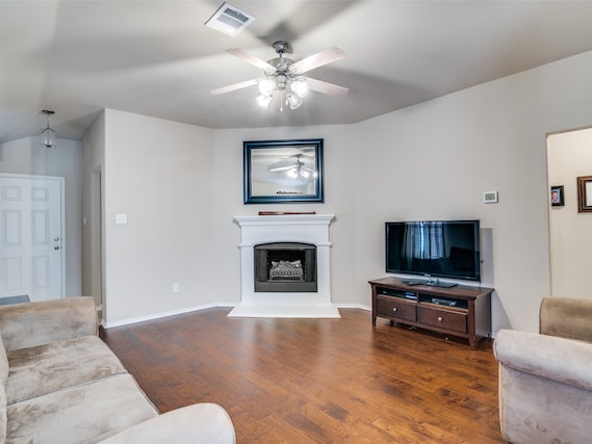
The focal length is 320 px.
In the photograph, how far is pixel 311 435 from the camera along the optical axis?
175cm

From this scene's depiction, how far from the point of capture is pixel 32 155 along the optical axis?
4549 millimetres

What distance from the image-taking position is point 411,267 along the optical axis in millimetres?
3648

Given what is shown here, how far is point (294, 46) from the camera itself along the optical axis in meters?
2.44

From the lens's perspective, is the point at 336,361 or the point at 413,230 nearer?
the point at 336,361

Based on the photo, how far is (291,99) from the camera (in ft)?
8.38

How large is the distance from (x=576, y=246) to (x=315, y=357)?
3261 millimetres

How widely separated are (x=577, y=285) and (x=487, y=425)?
273 centimetres

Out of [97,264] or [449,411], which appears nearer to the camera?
[449,411]

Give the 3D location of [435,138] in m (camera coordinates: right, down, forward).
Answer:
(1.58, -0.94, 3.67)

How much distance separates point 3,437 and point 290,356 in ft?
6.79

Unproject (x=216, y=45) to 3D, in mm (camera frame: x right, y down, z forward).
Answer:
(-604, -1343, 2388)

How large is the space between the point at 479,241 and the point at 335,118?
88.8 inches

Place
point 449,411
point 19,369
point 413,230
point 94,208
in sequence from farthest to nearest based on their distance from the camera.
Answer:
1. point 94,208
2. point 413,230
3. point 449,411
4. point 19,369

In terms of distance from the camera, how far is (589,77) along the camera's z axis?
107 inches

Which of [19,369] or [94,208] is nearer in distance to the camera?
[19,369]

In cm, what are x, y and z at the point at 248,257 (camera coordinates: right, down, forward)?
(-68, 50, 443)

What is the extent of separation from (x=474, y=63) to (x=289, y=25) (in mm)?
1730

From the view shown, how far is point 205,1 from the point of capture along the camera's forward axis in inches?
75.3

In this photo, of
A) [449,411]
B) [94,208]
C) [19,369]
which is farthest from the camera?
[94,208]

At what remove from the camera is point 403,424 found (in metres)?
1.86

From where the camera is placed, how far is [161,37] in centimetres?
226

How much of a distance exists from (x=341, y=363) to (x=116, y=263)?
9.07ft
